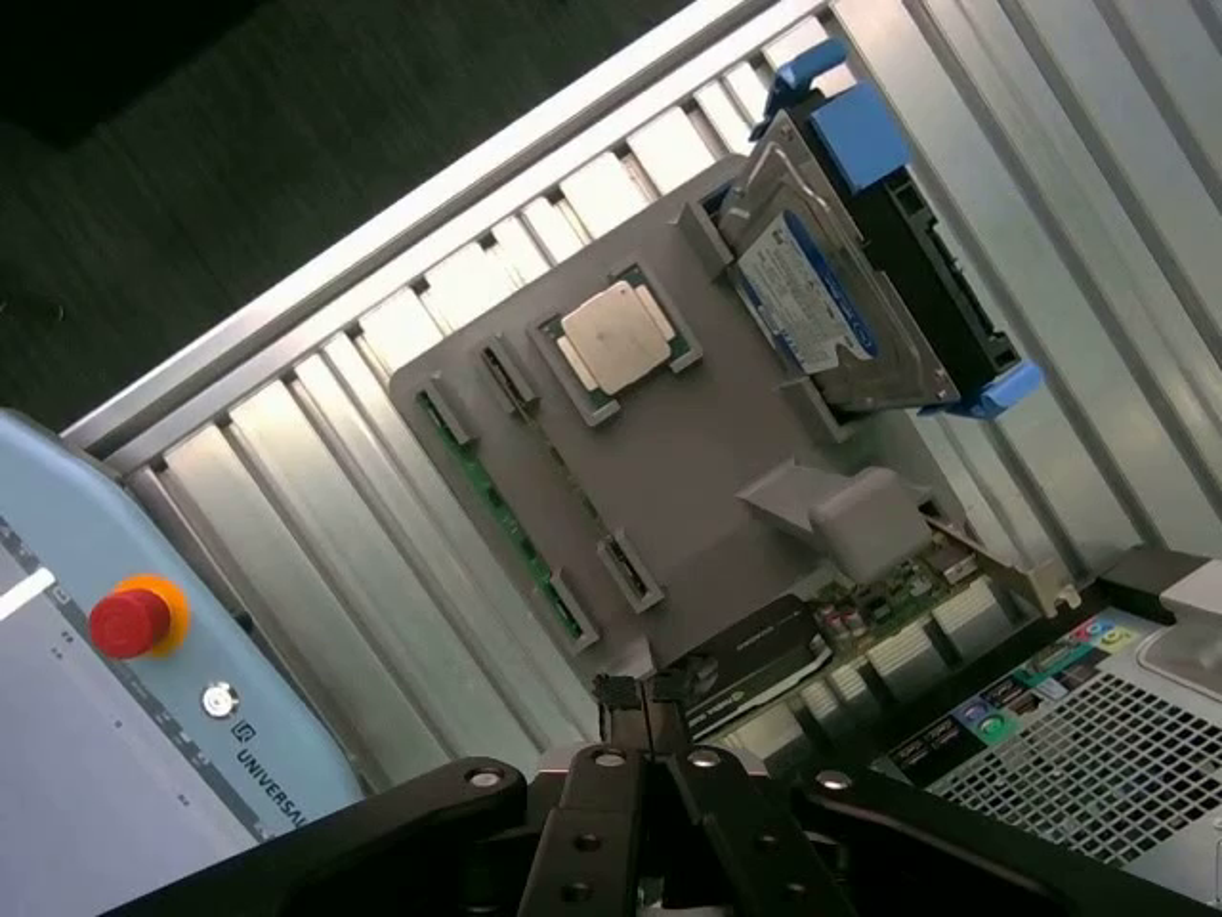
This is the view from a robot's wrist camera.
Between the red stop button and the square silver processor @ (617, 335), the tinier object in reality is the red stop button.
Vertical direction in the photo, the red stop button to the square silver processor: up.
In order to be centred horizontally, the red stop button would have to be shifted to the right.
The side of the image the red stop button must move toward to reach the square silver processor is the right.
